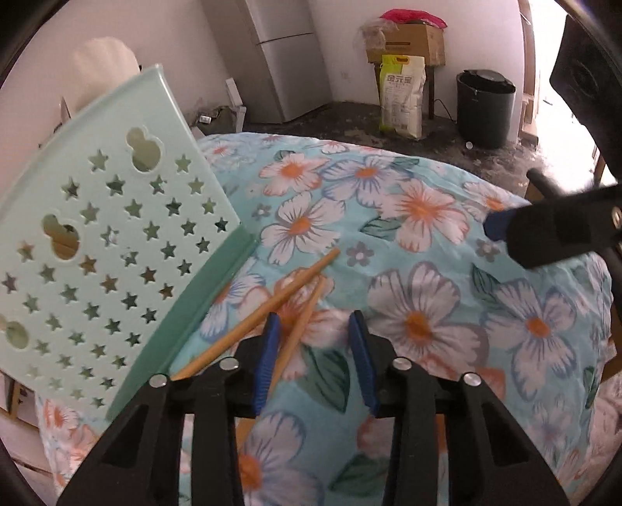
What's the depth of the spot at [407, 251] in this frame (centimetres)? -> It's about 13.2 cm away.
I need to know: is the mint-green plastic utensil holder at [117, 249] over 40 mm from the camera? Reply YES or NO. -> YES
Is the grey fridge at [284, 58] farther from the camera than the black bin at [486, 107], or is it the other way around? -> The grey fridge is further.
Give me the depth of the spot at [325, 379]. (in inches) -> 3.9 in.
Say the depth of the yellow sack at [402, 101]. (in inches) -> Maybe 40.2 in.
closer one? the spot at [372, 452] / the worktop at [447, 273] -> The spot at [372, 452] is the nearer one.
